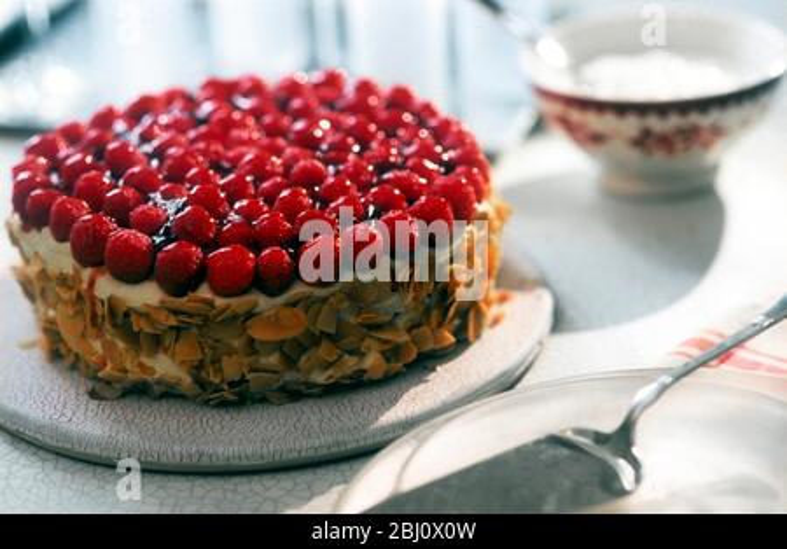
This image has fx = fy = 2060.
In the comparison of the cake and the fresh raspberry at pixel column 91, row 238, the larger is the cake.
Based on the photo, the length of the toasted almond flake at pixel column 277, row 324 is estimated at 2.4 centimeters.
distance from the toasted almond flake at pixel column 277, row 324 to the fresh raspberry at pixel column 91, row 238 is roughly 8.5 centimeters
